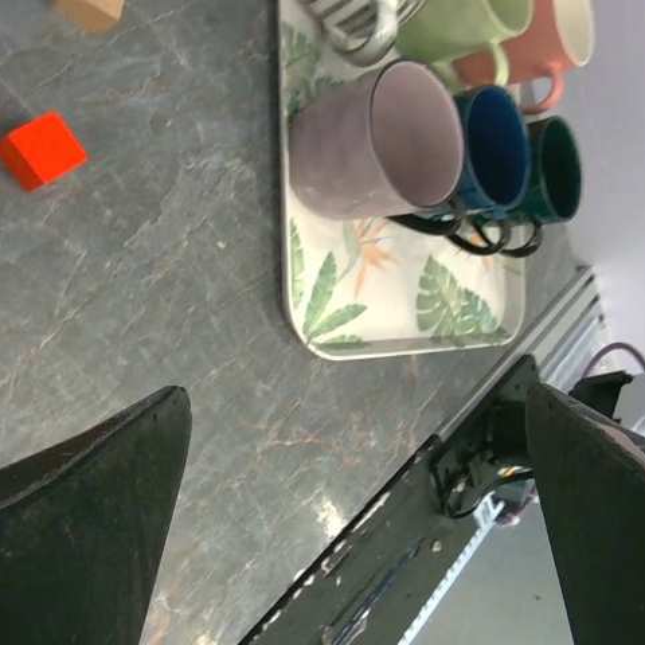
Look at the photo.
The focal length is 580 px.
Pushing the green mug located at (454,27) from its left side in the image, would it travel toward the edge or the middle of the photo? the edge
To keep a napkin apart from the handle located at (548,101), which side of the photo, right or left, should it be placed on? left
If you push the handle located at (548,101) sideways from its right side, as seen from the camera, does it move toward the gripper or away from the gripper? toward the gripper
